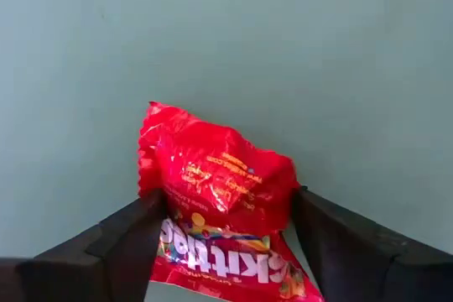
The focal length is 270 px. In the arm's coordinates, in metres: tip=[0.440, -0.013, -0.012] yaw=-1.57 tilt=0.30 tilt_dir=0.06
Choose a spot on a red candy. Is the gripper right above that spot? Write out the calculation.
Red candy: pixel (218, 181)
Where the gripper would land: (228, 201)
Offset right in the picture ≈ -0.004 m
Offset up in the picture ≈ 0.012 m
Picture right, in the arm's axes = (cos(yaw), sin(yaw)) = (cos(-1.57), sin(-1.57)) = (0.001, -1.000)
Picture up, in the arm's axes = (-sin(yaw), cos(yaw)) = (1.000, 0.001)
Move = offset right × picture right + offset up × picture up = -0.004 × (0.001, -1.000) + 0.012 × (1.000, 0.001) = (0.012, 0.004) m
Target = tip + move = (0.440, -0.013) + (0.012, 0.004) = (0.452, -0.009) m
Length of the move = √(0.012² + 0.004²) = 0.013 m
Lined up (within 0.02 m)? 0.013 < 0.02, so yes
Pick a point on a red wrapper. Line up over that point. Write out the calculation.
Red wrapper: pixel (172, 209)
Where the gripper would land: (228, 201)
Offset right in the picture ≈ -0.020 m
Offset up in the picture ≈ 0.001 m
Picture right, in the arm's axes = (cos(yaw), sin(yaw)) = (cos(-1.57), sin(-1.57)) = (0.001, -1.000)
Picture up, in the arm's axes = (-sin(yaw), cos(yaw)) = (1.000, 0.001)
Move = offset right × picture right + offset up × picture up = -0.020 × (0.001, -1.000) + 0.001 × (1.000, 0.001) = (0.001, 0.020) m
Target = tip + move = (0.440, -0.013) + (0.001, 0.020) = (0.441, 0.007) m
Length of the move = √(0.001² + 0.020²) = 0.02002 m
Lined up before moving (within 0.02 m)? 0.02002 ≥ 0.02, so no
